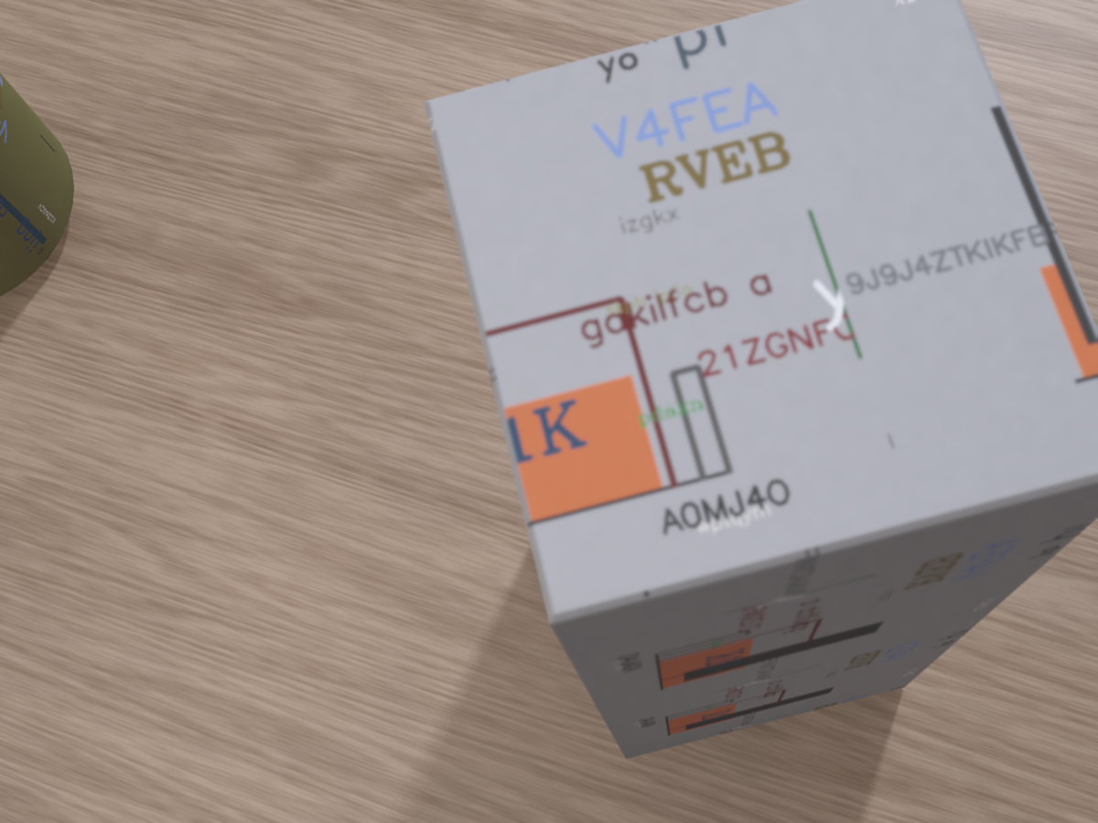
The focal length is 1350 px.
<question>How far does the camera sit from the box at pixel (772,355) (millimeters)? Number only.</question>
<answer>156</answer>
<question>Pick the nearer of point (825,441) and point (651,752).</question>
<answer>point (825,441)</answer>
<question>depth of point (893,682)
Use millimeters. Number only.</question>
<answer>305</answer>
